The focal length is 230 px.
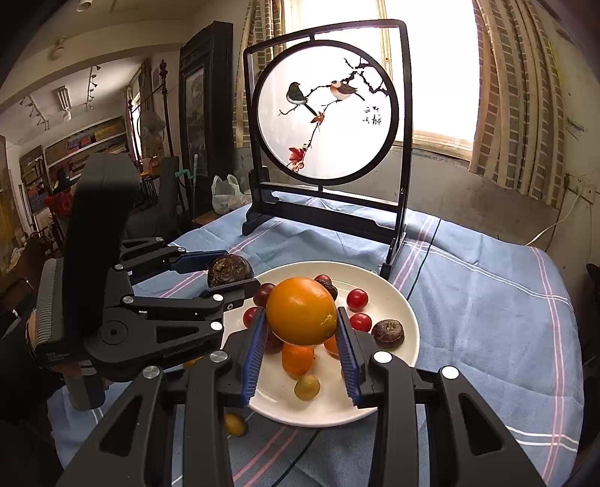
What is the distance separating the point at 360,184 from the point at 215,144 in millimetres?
1007

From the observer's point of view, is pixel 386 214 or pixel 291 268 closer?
pixel 291 268

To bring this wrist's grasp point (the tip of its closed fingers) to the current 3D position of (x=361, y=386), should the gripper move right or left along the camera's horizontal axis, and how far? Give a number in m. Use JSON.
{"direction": "right", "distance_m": 0.019}

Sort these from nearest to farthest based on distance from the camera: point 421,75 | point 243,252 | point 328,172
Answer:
1. point 328,172
2. point 243,252
3. point 421,75

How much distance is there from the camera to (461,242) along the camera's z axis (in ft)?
1.47

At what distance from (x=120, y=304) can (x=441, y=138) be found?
1138 millimetres

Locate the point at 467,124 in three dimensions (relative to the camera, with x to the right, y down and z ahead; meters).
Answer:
(0.715, -0.567, 0.684)

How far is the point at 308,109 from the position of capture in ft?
1.23

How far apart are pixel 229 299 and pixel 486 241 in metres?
0.59

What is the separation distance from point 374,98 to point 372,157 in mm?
110

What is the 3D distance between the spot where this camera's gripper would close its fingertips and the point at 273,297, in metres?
0.03

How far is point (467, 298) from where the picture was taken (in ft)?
1.03

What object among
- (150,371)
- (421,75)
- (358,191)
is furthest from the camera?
(358,191)

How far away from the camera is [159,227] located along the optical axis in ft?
5.60

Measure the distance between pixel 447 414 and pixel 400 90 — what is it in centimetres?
41.2

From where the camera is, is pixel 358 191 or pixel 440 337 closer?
pixel 440 337

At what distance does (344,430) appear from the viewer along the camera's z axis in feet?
0.59

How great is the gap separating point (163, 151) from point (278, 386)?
2.50 m

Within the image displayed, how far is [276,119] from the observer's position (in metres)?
0.41

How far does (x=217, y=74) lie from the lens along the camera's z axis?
3.663 feet

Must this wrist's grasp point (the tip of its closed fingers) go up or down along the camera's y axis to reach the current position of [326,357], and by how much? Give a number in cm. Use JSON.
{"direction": "down", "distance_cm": 8.6}

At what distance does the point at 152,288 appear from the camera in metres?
0.38

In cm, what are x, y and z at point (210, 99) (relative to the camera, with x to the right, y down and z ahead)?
(-60.2, -103.3, 118.3)

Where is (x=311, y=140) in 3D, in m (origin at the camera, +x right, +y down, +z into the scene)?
(0.019, -0.222, 0.408)

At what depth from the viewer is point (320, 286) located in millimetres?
118

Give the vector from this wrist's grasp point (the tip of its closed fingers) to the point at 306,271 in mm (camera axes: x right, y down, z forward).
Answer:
(7, -11, 240)
